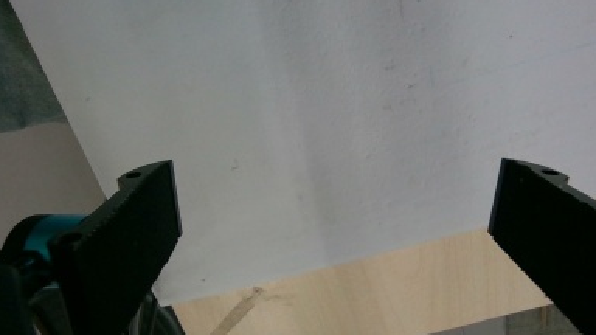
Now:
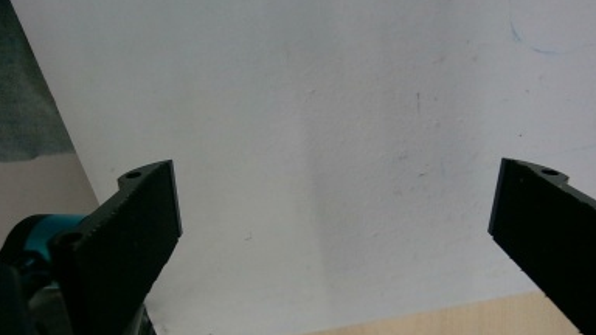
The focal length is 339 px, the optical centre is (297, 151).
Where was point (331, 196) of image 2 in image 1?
[317, 117]
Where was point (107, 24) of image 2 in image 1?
out of view
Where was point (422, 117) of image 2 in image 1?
[403, 24]
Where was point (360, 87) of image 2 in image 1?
out of view
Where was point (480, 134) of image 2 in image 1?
[464, 39]
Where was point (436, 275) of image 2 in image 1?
[434, 198]
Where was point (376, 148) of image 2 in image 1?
[358, 61]
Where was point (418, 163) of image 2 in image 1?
[403, 75]
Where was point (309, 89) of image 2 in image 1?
[284, 2]
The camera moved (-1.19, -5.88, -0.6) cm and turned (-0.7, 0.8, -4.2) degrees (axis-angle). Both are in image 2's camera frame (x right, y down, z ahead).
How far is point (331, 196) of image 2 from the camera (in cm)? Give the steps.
In image 1: (317, 117)
Lens distortion: small
Without the rotation = (317, 117) rotated by (0.7, -0.8, 4.2) degrees = (315, 114)
Disparity in y = 114 - 196 = -82 px
Pixels from centre = 114 - 151 = -37 px
Depth = (focal length * move down - pixels from centre * move ahead) / disparity = (339 * (-5.88) - (-37) * (-0.6)) / (-82) = (-1993.32 - 22.2) / (-82) = -2015.52 / (-82) = 24.6 cm
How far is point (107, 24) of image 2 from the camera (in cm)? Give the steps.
In image 1: out of view, so can't triangulate
Depth ~ 20.8 cm
